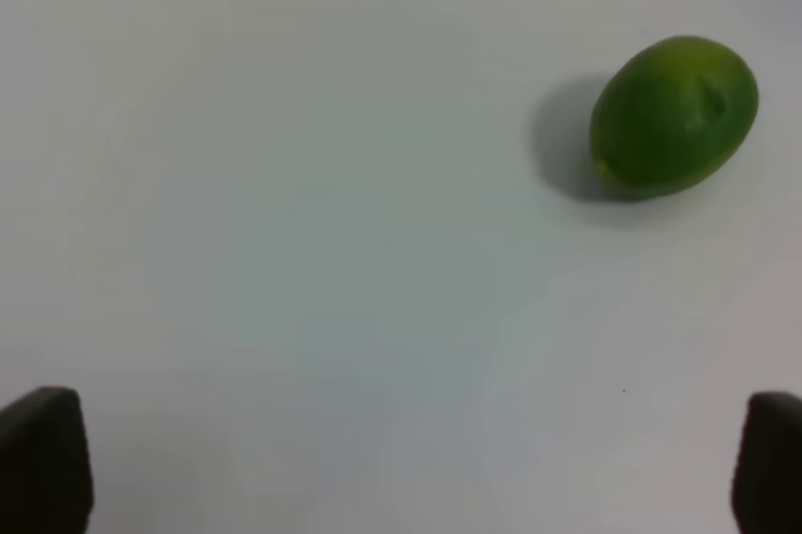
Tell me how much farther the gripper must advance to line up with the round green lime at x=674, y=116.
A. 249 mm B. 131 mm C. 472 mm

A

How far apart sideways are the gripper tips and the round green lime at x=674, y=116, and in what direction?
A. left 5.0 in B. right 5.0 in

B

